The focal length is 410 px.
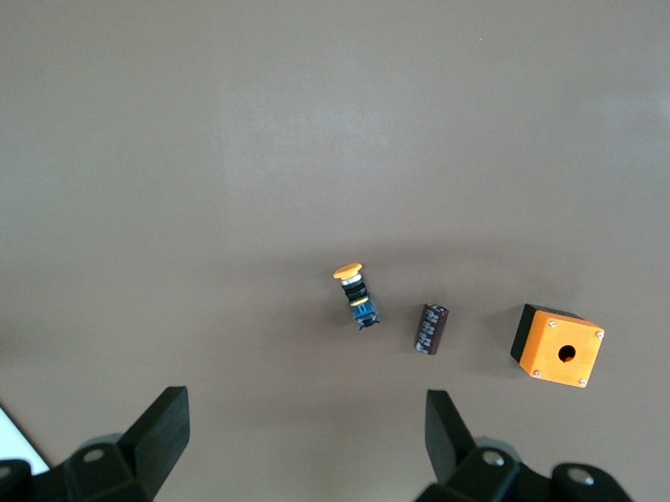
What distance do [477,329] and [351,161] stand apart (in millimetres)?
281

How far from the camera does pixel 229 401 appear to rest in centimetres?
57.4

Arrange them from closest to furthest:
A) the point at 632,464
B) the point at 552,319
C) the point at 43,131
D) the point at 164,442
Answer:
1. the point at 164,442
2. the point at 552,319
3. the point at 43,131
4. the point at 632,464

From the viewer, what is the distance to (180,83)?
0.50 m

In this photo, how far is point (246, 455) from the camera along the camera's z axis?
0.59m

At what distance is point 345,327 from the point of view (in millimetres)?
550

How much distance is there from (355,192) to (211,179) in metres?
0.18

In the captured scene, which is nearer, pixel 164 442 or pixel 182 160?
pixel 164 442

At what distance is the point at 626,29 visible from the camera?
1.565 feet

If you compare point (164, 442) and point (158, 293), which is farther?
point (158, 293)

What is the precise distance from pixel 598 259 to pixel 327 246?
0.35m

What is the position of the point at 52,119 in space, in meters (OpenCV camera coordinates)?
(-0.363, -0.169, 0.511)

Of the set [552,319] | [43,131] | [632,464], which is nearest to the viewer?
[552,319]

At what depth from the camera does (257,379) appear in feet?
1.86

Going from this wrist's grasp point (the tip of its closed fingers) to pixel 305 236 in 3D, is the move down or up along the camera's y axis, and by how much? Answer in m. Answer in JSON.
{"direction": "up", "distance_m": 0.080}

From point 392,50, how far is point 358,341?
0.37 metres

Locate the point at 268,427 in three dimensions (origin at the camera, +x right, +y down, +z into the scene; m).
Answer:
(-0.099, 0.251, 0.580)

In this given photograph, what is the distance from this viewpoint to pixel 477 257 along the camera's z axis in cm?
52.9

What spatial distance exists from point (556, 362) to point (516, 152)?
0.26 meters

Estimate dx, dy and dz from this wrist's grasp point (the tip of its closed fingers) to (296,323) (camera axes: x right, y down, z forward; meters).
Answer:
(-0.045, 0.037, 0.387)

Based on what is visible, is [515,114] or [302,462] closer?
[515,114]

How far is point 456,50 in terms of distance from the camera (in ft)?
1.59

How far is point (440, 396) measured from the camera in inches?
5.39

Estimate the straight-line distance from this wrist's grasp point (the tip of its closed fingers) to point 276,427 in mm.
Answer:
464

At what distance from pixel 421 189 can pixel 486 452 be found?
43.5 centimetres

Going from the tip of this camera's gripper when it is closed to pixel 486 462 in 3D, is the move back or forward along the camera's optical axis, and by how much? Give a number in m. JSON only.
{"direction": "back", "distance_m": 0.061}

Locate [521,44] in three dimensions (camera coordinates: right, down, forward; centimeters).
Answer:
(22.1, -25.0, 48.2)
